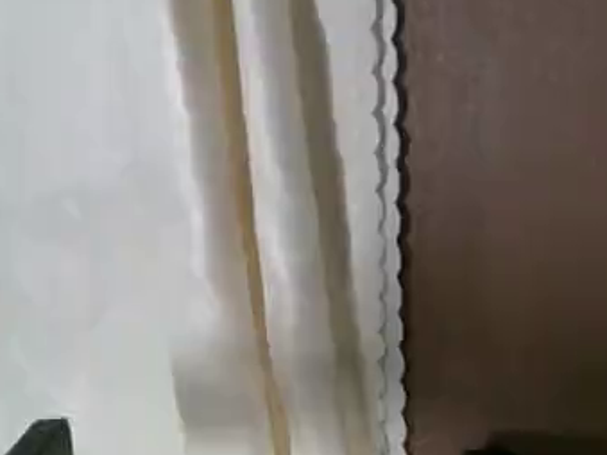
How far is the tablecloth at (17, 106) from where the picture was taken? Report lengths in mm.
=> 188 millimeters.
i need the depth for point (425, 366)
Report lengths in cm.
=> 13.3 centimeters.
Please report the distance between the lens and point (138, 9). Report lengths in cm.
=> 14.9 centimeters.
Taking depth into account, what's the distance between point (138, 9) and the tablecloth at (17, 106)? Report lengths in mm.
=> 60 millimeters.
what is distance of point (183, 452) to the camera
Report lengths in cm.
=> 18.7 centimeters.
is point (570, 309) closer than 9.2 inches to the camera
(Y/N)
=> Y.
